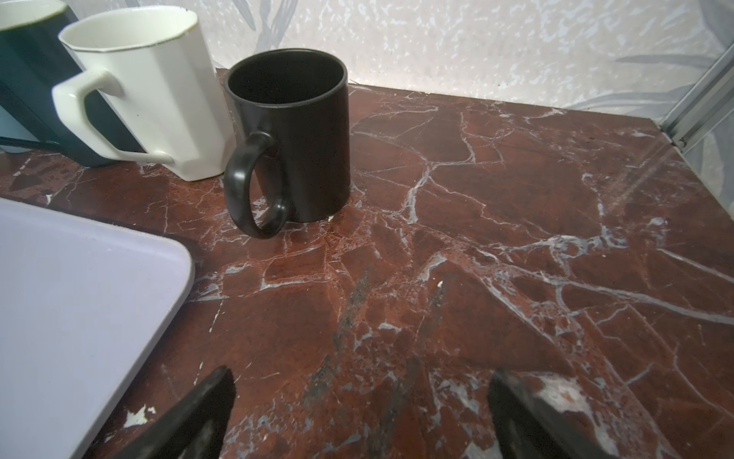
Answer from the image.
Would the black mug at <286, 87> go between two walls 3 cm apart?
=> no
